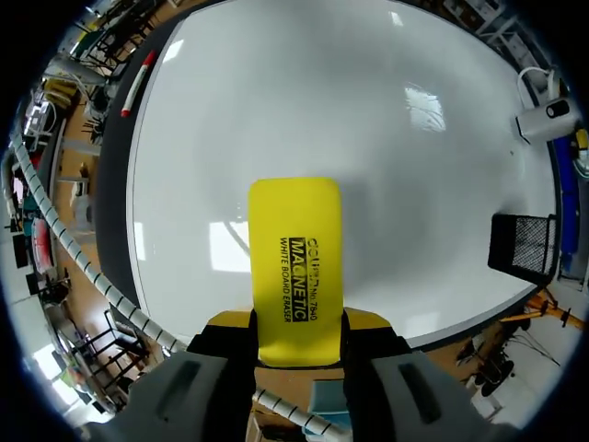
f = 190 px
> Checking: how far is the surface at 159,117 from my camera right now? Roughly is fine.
17 centimetres.
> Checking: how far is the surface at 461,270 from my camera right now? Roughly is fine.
16 centimetres.
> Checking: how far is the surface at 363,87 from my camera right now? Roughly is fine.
16 centimetres.
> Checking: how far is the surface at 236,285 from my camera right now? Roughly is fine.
18 centimetres.
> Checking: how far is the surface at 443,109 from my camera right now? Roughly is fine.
15 centimetres.
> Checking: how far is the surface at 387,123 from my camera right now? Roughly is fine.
16 centimetres.
